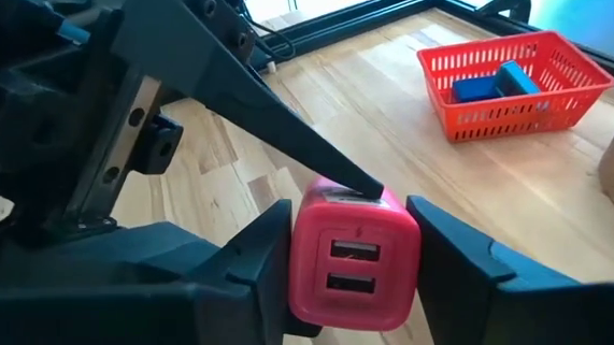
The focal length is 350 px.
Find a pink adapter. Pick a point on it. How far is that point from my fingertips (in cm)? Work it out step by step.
Where the fingertips would meet: pixel (355, 211), depth ≈ 10.9 cm
Pink adapter: pixel (353, 254), depth ≈ 8.2 cm
Ahead = object depth − fingertip depth = 8.2 − 10.9 = -2.7 cm
Right of the fingertips ≈ -0.3 cm
Down from the fingertips ≈ 0.6 cm
Straight-line distance = √(ahead² + right² + down²) = √((-2.7)² + (-0.3)² + 0.6²) = 2.8 cm
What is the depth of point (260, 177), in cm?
36.7
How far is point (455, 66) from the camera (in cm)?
40.4
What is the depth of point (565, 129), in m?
0.348
